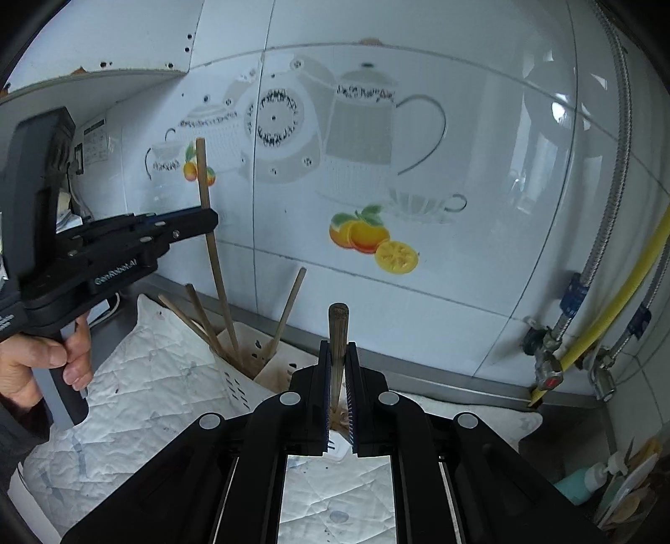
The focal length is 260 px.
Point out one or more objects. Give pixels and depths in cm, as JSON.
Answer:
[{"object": "quilted white cloth", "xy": [138, 376], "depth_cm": 34.4}, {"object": "tiled wall", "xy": [460, 209], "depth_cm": 21.9}]

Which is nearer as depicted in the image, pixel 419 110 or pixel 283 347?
pixel 419 110

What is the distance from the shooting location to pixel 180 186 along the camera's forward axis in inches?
12.02

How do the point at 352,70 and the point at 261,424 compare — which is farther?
the point at 352,70

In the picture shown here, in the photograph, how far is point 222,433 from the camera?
0.201 ft

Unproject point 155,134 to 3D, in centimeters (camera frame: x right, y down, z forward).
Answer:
(-27.4, -22.9, 27.2)

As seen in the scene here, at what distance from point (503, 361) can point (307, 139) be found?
36.3 centimetres

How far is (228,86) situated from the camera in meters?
0.215

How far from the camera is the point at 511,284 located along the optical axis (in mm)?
234

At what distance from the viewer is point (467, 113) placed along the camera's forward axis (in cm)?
17.1

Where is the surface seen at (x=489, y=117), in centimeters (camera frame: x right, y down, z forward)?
(14.0, -15.1, 16.5)

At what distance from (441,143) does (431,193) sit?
50 millimetres

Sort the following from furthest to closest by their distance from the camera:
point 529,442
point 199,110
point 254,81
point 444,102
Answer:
point 529,442 > point 199,110 > point 254,81 > point 444,102

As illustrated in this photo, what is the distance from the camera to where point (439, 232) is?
0.778 ft

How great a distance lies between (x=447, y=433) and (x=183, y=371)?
0.450 m

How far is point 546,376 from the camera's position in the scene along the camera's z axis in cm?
19.4

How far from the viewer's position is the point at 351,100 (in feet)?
0.648

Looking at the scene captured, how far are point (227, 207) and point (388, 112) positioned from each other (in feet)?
0.729
